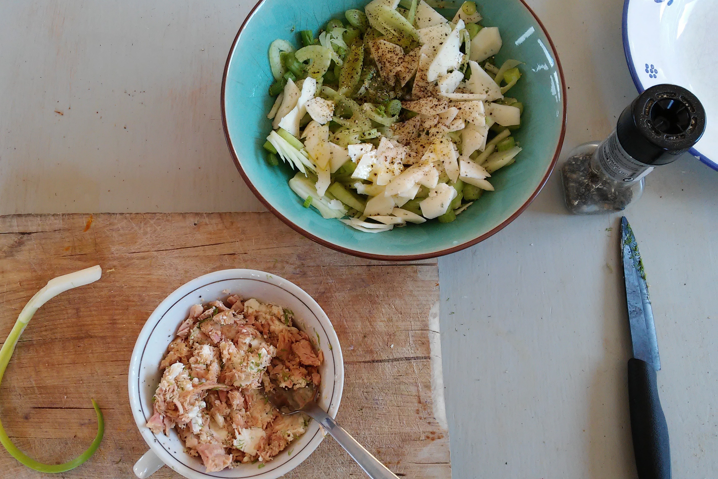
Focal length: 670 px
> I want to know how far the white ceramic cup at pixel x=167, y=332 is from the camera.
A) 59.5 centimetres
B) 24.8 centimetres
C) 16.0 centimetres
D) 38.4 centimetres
D) 38.4 centimetres
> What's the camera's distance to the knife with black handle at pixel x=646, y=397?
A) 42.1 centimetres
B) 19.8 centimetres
A) 42.1 centimetres
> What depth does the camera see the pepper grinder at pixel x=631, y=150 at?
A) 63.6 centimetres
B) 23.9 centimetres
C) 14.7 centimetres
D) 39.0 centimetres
D) 39.0 centimetres
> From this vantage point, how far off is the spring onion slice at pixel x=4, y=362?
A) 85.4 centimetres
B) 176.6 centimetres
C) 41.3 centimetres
C) 41.3 centimetres
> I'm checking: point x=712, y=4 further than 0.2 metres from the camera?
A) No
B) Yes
B) Yes
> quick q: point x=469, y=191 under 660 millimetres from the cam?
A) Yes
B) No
A) Yes
